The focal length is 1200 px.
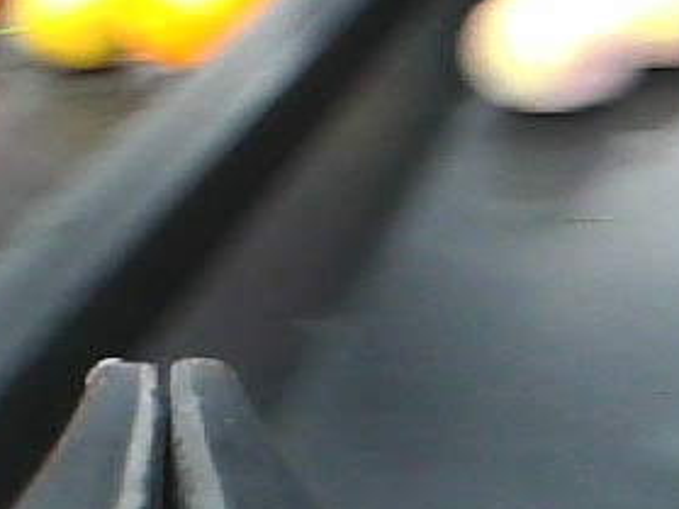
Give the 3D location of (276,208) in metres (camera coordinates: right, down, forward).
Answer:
(-0.032, -0.023, 0.620)

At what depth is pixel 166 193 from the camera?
528 millimetres

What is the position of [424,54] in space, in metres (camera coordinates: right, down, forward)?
(0.053, -0.126, 0.767)

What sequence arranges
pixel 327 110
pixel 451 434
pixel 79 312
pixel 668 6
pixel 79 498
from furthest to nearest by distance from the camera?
pixel 668 6 → pixel 327 110 → pixel 451 434 → pixel 79 312 → pixel 79 498

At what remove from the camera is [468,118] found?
72.5 cm

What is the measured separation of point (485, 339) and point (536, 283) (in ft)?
0.165

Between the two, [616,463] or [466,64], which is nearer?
[616,463]

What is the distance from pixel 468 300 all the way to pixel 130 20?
334mm

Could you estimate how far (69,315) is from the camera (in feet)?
1.498

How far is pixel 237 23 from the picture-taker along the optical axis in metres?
0.753

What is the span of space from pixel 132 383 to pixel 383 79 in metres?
0.628

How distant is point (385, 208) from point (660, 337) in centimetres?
15.5

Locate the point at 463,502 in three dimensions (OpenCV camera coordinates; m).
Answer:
(0.044, 0.091, 0.466)

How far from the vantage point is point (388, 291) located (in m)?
0.579

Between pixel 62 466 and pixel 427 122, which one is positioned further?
pixel 427 122

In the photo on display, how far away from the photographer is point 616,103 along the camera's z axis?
0.733 meters

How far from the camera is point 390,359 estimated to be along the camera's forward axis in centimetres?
53.8

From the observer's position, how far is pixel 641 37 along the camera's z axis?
2.440 ft

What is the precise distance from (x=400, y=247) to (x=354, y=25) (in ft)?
0.530

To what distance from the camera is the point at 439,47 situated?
78.1 centimetres

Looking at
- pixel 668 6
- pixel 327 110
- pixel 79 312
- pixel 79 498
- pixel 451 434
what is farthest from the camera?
pixel 668 6
